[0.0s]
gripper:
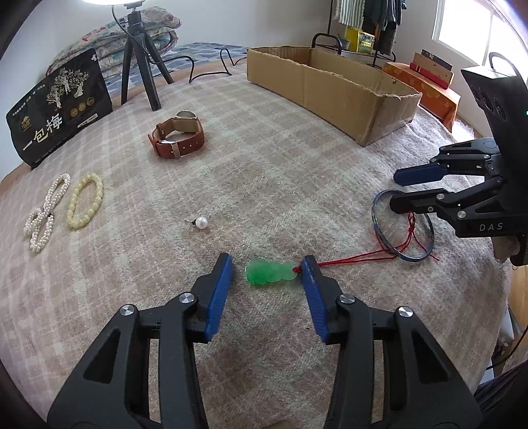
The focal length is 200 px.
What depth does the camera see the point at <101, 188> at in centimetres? Roughly 15.5 cm.
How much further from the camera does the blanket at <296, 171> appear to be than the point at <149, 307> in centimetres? That's about 7.1 cm.
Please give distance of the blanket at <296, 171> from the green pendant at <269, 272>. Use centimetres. Around 9.1 cm, point to point.
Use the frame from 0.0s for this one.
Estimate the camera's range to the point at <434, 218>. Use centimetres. It's about 14.5 cm away.
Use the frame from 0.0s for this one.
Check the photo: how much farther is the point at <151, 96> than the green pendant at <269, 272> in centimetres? 14.2 cm behind.
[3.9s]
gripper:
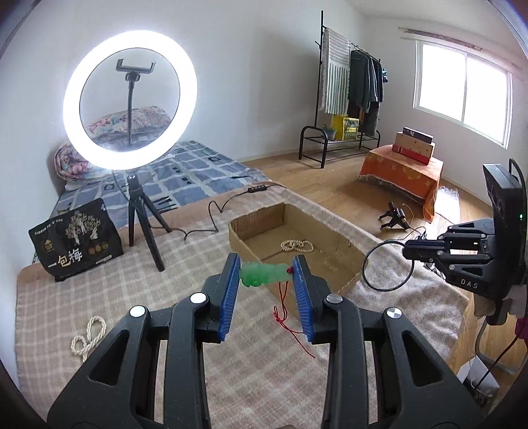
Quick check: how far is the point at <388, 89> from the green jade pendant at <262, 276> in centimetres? Best guess: 354.8 cm.
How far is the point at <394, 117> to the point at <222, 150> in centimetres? roughly 267.9 cm
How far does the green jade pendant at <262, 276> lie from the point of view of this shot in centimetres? The green jade pendant at <262, 276> sits about 11.5 cm away.
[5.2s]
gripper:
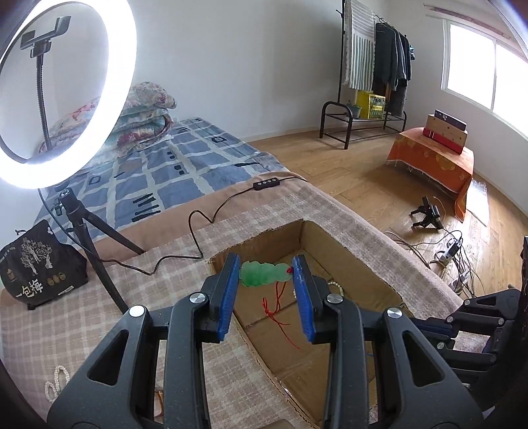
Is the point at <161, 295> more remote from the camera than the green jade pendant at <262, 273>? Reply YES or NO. YES
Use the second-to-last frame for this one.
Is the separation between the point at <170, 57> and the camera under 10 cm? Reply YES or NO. NO
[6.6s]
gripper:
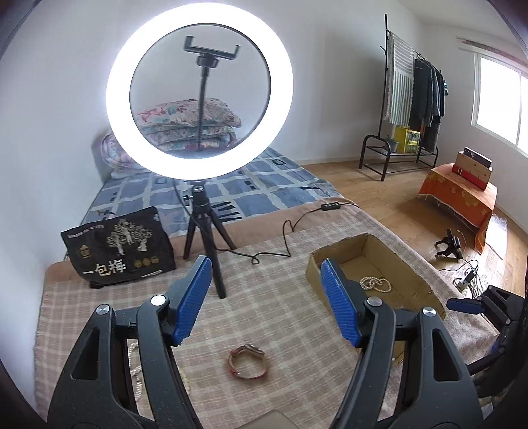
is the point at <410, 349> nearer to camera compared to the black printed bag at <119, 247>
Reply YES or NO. YES
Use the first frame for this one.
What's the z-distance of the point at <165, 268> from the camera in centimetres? Roughly 11.6 cm.
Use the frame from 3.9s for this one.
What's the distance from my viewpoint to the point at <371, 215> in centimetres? Maybe 120.4 cm.
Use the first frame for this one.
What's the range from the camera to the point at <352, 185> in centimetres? Depth: 16.3 cm.
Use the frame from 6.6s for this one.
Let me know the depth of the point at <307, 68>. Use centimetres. Somewhere near 138.3 cm.
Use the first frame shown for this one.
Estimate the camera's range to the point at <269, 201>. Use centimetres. Its depth is about 15.1 cm.
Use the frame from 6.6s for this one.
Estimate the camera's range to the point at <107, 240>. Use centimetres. The point at <107, 240> sits about 30.3 cm away.
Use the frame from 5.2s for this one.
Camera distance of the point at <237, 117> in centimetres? Around 149.8 cm.
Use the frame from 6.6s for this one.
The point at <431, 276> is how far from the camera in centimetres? It's 34.5 cm away.
